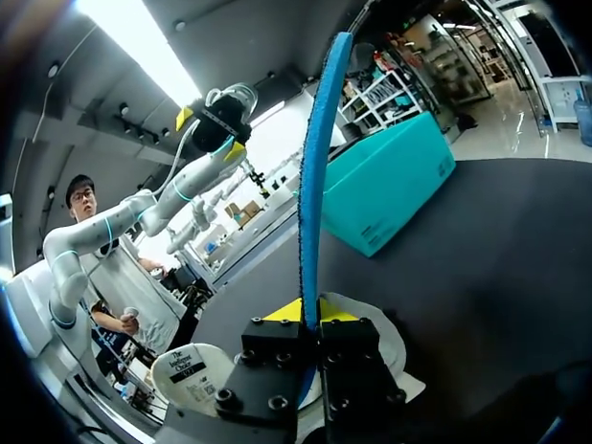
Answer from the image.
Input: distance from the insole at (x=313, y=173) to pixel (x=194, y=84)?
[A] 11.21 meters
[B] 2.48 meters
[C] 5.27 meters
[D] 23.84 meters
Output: B
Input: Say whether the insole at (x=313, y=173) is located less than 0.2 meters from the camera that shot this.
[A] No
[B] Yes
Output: B
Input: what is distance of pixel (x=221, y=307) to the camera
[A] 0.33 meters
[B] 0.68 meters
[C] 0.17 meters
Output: B
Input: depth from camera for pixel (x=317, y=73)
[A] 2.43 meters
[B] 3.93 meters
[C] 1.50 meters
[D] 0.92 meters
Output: B
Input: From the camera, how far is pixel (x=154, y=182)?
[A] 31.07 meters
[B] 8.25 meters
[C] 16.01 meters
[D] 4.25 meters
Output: D
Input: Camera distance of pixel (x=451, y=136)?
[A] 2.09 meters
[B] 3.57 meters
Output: A
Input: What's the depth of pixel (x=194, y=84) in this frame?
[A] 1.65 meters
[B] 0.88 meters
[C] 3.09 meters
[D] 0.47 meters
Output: A
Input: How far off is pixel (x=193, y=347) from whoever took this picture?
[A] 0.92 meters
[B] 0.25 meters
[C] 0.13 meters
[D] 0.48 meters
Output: C
